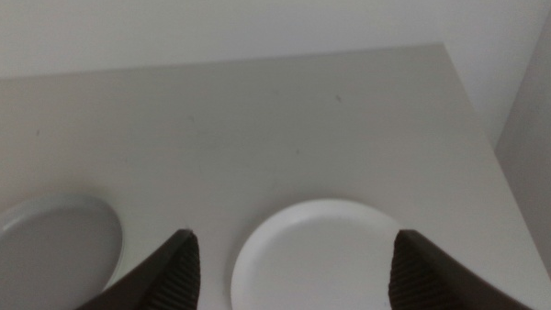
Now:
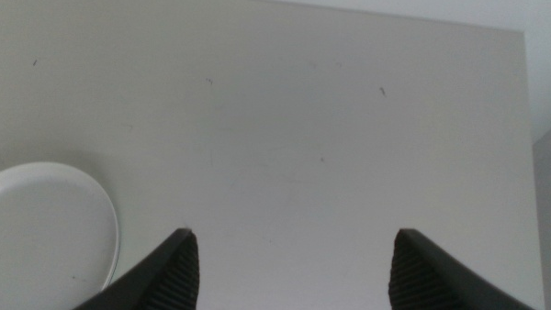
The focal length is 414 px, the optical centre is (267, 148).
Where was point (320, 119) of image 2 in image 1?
[290, 127]
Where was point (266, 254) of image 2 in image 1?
[260, 231]
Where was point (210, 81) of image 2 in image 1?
[194, 117]
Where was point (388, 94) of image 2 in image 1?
[344, 100]
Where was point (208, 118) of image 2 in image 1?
[195, 143]
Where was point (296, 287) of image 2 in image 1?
[290, 251]
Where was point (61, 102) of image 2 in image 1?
[67, 153]
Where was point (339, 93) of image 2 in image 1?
[303, 107]
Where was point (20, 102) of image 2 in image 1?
[30, 159]
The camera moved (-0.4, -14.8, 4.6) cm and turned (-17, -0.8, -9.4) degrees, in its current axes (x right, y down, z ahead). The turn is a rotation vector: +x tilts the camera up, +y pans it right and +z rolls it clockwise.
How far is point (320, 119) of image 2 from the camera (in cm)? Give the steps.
Match in image 1: (290, 127)
Lens distortion: small
With the camera's turn undone = (290, 127) rotated by (17, 0.8, 9.4) degrees = (311, 4)
Parallax in y = 4 − 119 = -115 px
Pixels from centre = 4 − 148 = -144 px
Depth = (focal length × move down − pixels from centre × move ahead) / parallax = (414 × (-14.8) − (-144) × 4.6) / (-115) = (-6127.2 − (-662.4)) / (-115) = -5464.8 / (-115) = 47.5 cm
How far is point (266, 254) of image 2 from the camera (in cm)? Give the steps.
Match in image 1: (260, 231)
Lens distortion: small
With the camera's turn undone = (260, 231) rotated by (17, 0.8, 9.4) degrees = (263, 106)
Parallax in y = 106 − 254 = -148 px
Pixels from centre = 106 − 148 = -42 px
Depth = (focal length × move down − pixels from centre × move ahead) / parallax = (414 × (-14.8) − (-42) × 4.6) / (-148) = (-6127.2 − (-193.2)) / (-148) = -5934 / (-148) = 40.1 cm
